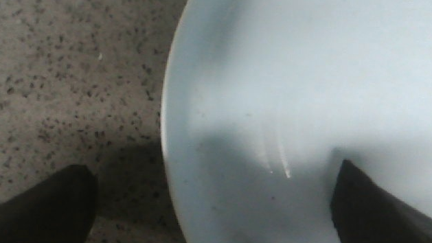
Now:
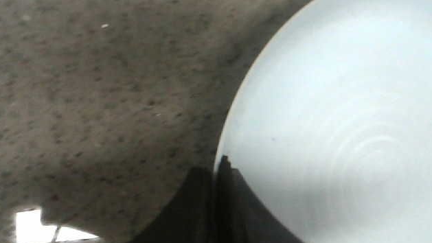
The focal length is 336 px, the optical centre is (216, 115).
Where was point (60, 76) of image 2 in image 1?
[147, 23]
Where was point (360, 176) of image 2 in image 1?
out of view
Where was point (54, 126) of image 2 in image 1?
[144, 80]
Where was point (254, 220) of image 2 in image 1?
on the gripper
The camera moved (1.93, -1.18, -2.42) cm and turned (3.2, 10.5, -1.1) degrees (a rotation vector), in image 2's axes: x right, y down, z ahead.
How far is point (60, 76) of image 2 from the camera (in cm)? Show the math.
Match in image 1: (147, 23)
Lens distortion: small
With the camera's turn undone = (147, 23) rotated by (-3.2, -10.5, 1.1) degrees = (83, 36)
Parallax in y = 36 - 76 = -40 px
Pixels from centre = 36 - 115 = -79 px
Depth = (focal length × move down - pixels from centre × move ahead) / parallax = (336 × (-1.18) - (-79) × (-2.42)) / (-40) = (-396.48 - 191.18) / (-40) = -587.66 / (-40) = 14.7 cm
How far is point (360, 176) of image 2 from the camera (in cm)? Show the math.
Match in image 1: out of view, so can't triangulate
Depth by eye ≈ 16.6 cm
